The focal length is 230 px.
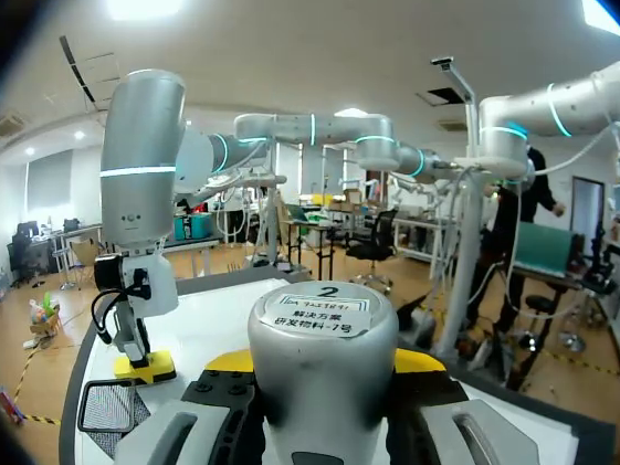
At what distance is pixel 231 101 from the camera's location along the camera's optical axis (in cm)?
333.8

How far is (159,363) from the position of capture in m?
0.263

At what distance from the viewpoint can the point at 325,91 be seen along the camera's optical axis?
3.072 meters

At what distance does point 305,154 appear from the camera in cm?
524.7

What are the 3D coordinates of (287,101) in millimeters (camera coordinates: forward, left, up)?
(3484, 408, 2214)

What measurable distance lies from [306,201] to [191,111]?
3.173m

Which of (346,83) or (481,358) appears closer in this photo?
(481,358)

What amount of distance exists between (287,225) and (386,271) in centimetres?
152.5

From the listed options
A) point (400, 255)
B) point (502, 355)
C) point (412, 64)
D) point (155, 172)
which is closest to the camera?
point (155, 172)

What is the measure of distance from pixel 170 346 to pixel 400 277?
9.663 ft

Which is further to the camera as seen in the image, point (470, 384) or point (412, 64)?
point (412, 64)

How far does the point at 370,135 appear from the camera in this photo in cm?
65.8

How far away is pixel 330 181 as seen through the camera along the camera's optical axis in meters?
5.397

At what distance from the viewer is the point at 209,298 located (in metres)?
0.602

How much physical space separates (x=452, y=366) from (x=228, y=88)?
3.824 m

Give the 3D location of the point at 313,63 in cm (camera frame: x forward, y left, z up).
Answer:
(228.7, 0.9, 204.9)

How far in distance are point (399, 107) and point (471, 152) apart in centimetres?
323.0

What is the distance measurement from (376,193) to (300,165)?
191.3 cm

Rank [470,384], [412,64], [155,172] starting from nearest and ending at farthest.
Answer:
[155,172], [470,384], [412,64]

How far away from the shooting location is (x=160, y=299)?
230 mm

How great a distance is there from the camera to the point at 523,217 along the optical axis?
84.6cm

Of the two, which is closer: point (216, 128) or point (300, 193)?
point (216, 128)

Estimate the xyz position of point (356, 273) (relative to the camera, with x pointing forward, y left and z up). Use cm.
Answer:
(307.8, -62.4, -55.0)
